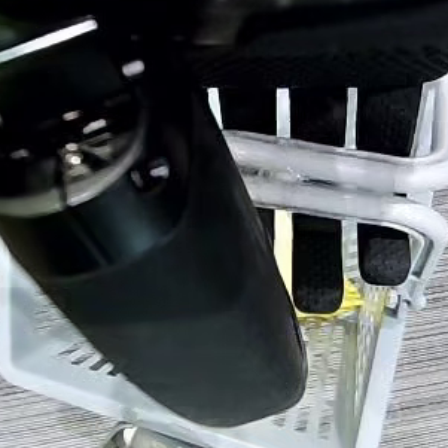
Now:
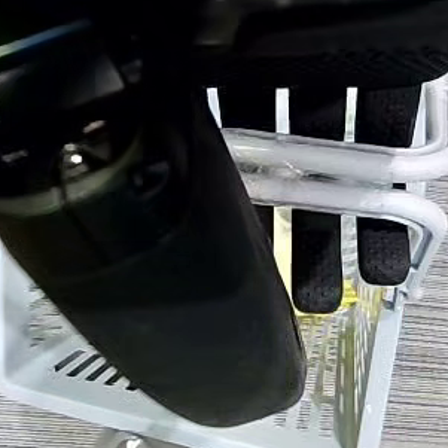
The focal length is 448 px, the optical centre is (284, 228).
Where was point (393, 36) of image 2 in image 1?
on the gripper
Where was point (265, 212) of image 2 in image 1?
on the gripper
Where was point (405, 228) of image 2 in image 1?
on the gripper
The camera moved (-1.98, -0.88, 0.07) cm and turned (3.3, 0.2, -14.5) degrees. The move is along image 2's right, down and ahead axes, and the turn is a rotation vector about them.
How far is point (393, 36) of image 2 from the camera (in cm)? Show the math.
In image 1: it moves with the camera, so can't triangulate
Depth by eye: about 5.6 cm
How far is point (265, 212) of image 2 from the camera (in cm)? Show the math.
In image 1: it moves with the camera, so can't triangulate
Depth by eye: about 11.6 cm
